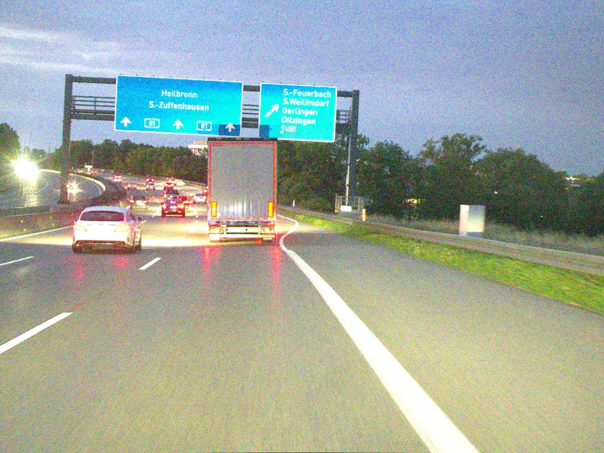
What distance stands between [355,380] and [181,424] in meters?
2.77

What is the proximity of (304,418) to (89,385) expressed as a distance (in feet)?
8.11

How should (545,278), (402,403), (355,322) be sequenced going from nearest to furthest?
(402,403) < (355,322) < (545,278)

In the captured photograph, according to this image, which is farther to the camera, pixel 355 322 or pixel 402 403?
pixel 355 322

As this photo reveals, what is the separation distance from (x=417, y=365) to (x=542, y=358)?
152 centimetres

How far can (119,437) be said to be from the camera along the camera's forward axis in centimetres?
853

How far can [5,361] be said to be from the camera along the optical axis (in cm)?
1254

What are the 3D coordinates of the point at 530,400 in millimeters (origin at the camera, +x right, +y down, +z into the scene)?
(1823, 1376, 10330)

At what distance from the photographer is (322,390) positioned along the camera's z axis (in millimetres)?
10844

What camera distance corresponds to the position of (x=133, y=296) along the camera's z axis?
2154 cm

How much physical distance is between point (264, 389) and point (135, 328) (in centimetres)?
538

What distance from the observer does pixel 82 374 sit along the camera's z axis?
38.1ft

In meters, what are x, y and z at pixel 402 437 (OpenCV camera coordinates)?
(0.66, 1.38, 8.54)

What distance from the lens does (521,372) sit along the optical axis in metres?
12.0

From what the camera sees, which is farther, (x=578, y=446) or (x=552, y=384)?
(x=552, y=384)

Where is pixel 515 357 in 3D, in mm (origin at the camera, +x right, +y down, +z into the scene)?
(2180, 1323, 13205)

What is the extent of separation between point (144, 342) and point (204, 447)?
623cm

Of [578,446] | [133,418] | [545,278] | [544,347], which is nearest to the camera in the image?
[578,446]

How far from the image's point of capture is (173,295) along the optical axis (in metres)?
21.8

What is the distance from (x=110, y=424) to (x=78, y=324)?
7583 millimetres

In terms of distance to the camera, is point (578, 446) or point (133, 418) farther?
point (133, 418)

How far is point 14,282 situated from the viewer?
24.5m

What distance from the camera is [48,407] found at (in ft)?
32.5
